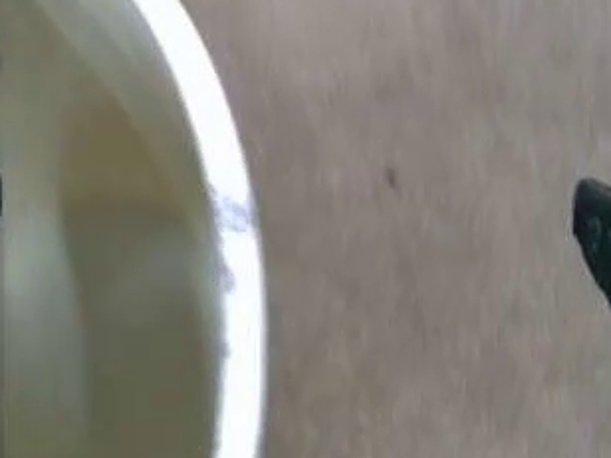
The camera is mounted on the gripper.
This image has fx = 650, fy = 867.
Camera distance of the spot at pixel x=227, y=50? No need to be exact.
Estimated at 47 centimeters.
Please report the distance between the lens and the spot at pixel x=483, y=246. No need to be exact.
Maybe 44 centimeters.
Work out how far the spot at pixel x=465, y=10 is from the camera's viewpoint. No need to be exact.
Somewhere near 46 centimeters.
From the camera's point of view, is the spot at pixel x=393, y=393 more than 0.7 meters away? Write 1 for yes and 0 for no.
0
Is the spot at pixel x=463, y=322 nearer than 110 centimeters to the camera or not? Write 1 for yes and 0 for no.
1
